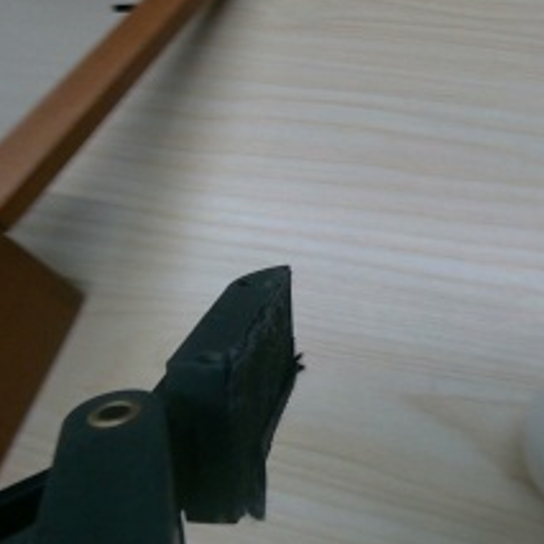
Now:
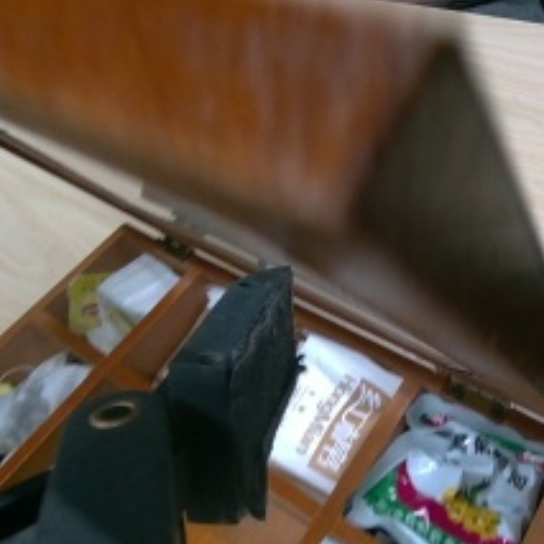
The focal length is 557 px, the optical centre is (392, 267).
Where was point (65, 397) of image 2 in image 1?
out of view
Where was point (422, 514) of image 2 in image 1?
out of view
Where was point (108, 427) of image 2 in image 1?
on the gripper
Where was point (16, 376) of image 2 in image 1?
out of view
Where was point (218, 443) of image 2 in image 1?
on the gripper
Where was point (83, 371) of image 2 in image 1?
out of view
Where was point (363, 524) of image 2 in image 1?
out of view
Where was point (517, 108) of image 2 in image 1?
out of view
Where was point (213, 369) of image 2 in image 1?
on the gripper
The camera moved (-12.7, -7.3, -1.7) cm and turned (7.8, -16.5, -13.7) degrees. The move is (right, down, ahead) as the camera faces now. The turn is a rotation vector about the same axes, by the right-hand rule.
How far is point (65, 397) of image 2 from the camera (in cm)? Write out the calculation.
Same point in image 1: out of view, so can't triangulate
Depth ≈ 24.8 cm
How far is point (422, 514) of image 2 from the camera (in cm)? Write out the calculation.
Same point in image 1: out of view, so can't triangulate
Depth ≈ 18.7 cm
